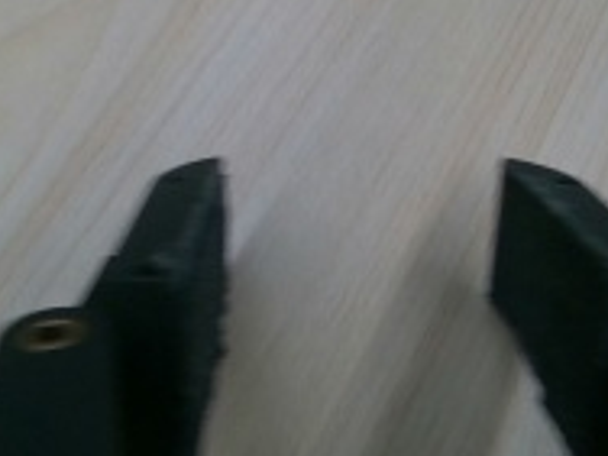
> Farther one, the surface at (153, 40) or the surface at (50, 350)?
the surface at (153, 40)
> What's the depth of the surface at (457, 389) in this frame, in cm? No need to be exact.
11 cm
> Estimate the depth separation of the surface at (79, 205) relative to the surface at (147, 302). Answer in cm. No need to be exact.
5 cm
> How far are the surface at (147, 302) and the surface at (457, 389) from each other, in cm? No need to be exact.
6 cm
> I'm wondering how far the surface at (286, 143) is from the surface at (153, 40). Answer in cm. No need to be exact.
4 cm
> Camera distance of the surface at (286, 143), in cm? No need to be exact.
13 cm
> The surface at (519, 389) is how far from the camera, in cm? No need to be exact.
11 cm
